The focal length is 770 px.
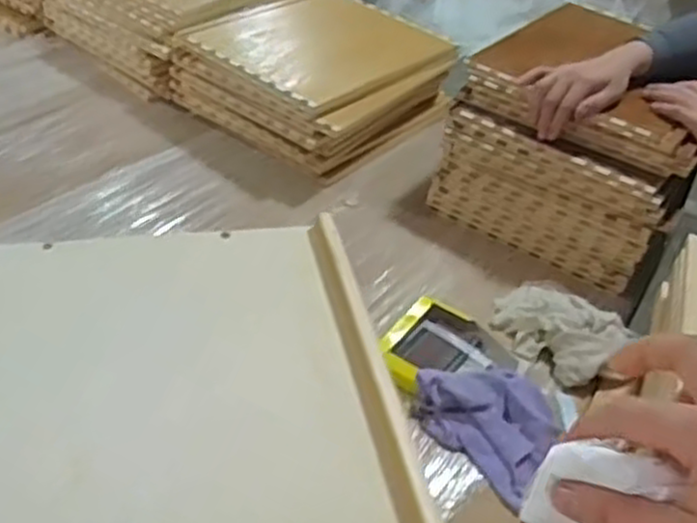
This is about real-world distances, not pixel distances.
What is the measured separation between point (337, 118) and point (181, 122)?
28.5 cm

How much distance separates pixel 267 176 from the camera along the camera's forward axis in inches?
41.83

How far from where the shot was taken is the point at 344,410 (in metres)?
0.436

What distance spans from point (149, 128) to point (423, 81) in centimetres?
41.5

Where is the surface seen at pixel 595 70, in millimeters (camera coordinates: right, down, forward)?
(290, -225, 904)

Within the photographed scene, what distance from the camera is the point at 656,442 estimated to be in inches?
12.18

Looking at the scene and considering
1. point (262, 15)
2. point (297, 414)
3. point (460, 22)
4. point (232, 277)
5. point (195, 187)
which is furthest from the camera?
point (460, 22)

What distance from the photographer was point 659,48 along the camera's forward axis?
960 millimetres

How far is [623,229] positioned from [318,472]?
622 millimetres

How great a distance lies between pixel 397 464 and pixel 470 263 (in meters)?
0.581

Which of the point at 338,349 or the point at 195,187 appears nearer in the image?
the point at 338,349

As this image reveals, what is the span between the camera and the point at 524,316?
34.12 inches

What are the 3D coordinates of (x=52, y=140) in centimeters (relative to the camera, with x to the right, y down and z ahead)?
(-42.0, -17.2, 106.7)

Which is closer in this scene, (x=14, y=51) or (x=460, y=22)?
(x=14, y=51)

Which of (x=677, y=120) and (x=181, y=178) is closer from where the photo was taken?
(x=677, y=120)

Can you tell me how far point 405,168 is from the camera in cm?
110.2

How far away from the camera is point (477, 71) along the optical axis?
960 millimetres

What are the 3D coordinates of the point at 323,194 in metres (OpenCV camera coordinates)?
(-0.034, -0.092, 1.044)

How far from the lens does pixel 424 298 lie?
89.4 centimetres

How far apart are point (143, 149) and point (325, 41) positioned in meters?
0.365

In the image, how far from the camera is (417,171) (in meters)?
1.100

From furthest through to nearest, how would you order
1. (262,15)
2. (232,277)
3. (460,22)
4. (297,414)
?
(460,22)
(262,15)
(232,277)
(297,414)
